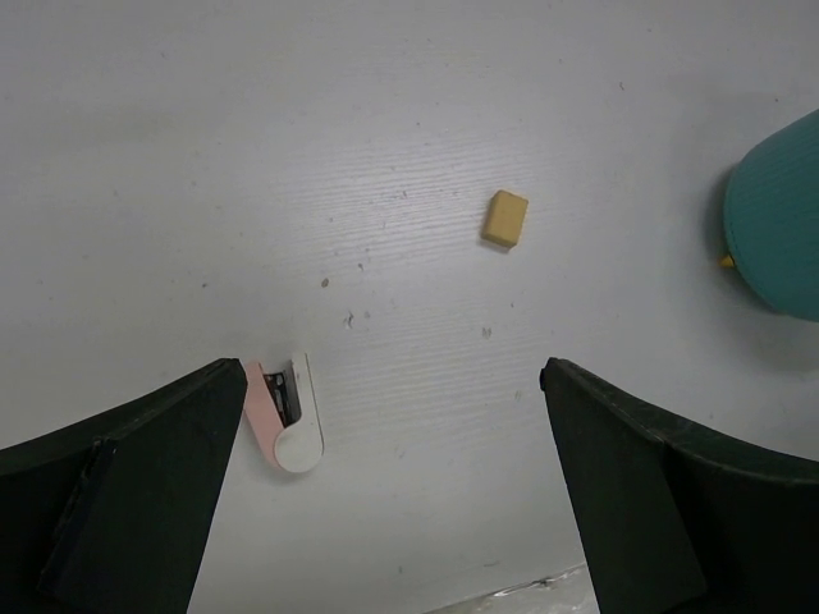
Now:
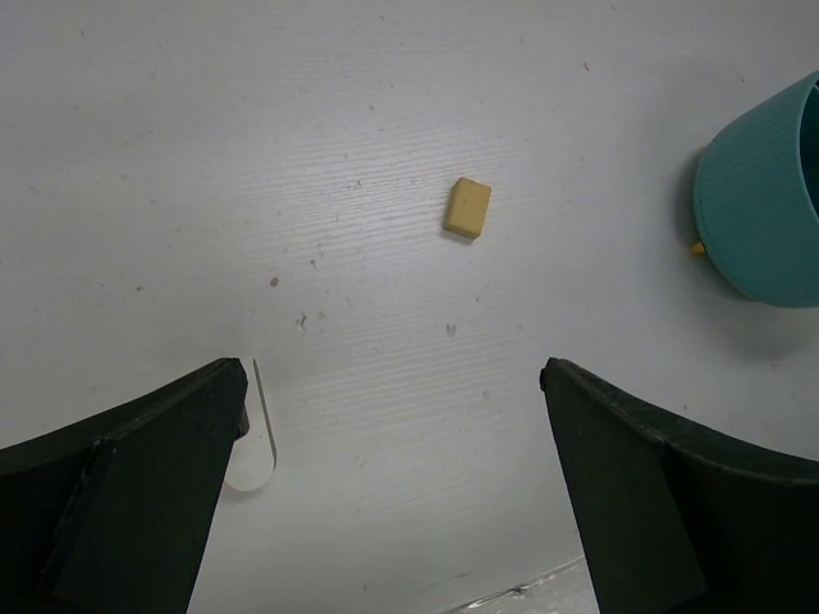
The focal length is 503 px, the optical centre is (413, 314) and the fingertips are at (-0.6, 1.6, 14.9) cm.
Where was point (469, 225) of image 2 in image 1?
[507, 234]
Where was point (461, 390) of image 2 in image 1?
[495, 390]
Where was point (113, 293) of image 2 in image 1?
[181, 288]
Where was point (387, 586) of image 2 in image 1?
[420, 571]
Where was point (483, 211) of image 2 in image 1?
[520, 222]
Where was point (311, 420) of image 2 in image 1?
[355, 411]
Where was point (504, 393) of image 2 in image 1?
[535, 394]
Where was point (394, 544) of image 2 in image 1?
[428, 531]
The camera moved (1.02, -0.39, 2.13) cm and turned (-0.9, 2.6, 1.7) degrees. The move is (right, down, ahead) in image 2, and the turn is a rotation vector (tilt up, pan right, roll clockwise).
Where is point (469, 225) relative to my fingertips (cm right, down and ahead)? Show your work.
Match in image 1: (507, 234)
Lens distortion: small
Corrected for the turn = (507, 234) rotated by (0.9, -2.6, -1.7) degrees = (481, 224)
Shift in x = 481 - 469 = 12 px
Pixels from centre = 481 - 413 = 68 px
Depth = (focal length * move right - pixels from centre * move ahead) / shift = (503 * 1.02 - 68 * 2.13) / 12 = (513.06 - 144.84) / 12 = 368.22 / 12 = 30.7 cm
Right of the camera = (x - centre x) * depth / focal length = (469 - 413) * 30.7 / 503 = 3.4 cm
Down from the camera = (y - centre y) * depth / focal length = (225 - 314) * 30.7 / 503 = -5.4 cm
From the fingertips = (right, down, depth) - fingertips = (3.4, -5.4, 30.7) - (-0.6, 1.6, 14.9) = (4.0, -7.0, 15.8) cm
Between the fingers? no
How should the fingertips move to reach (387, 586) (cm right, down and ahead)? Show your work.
Match in image 1: (420, 571)
Lens distortion: small
Corrected for the turn = (420, 571) rotated by (0.9, -2.6, -1.7) degrees = (405, 561)
Shift in y = 561 - 586 = -25 px
Pixels from centre = 561 - 314 = 247 px
Depth = (focal length * move down - pixels from centre * move ahead) / shift = (503 * (-0.39) - 247 * 2.13) / (-25) = (-196.17 - 526.11) / (-25) = -722.28 / (-25) = 28.9 cm
Right of the camera ≈ -1.5 cm
Down from the camera ≈ 15.8 cm
From the fingertips = (right, down, depth) - fingertips = (-1.5, 15.8, 28.9) - (-0.6, 1.6, 14.9) = (-0.9, 14.2, 14.0) cm
Between the fingers? no
